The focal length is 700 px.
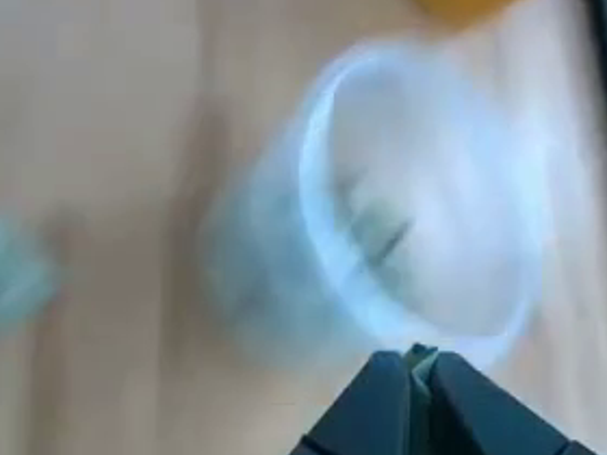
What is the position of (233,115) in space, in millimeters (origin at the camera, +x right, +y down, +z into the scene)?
(-28, -45, 293)

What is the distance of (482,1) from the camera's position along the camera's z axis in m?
0.401

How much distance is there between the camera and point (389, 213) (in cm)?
27.8

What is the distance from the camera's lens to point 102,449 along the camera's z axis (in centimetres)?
21.7

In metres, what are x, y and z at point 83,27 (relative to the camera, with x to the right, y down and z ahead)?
(-0.077, -0.071, 0.261)

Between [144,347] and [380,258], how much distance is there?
0.091 metres

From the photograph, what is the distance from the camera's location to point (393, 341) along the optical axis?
0.192 meters

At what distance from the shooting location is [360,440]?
0.244 feet

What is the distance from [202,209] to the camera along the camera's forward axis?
269 mm

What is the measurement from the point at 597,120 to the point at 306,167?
0.399 m

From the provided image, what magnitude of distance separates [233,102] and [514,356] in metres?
0.196

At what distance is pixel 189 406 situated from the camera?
0.239m

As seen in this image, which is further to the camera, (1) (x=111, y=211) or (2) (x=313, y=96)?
(1) (x=111, y=211)

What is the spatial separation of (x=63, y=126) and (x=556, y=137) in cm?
33.8

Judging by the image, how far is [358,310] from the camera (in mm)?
188

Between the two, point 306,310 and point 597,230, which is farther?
point 597,230

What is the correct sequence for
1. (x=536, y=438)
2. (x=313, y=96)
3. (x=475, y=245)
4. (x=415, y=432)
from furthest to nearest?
(x=475, y=245) > (x=313, y=96) > (x=415, y=432) > (x=536, y=438)

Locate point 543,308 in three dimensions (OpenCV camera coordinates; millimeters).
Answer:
(138, 47, 395)

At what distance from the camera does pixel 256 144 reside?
0.296 meters

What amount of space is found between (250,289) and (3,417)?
0.080 m

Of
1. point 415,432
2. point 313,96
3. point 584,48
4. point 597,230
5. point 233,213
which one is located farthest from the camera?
point 584,48

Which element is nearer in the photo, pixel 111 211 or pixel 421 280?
pixel 111 211

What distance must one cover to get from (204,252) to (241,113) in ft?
0.238
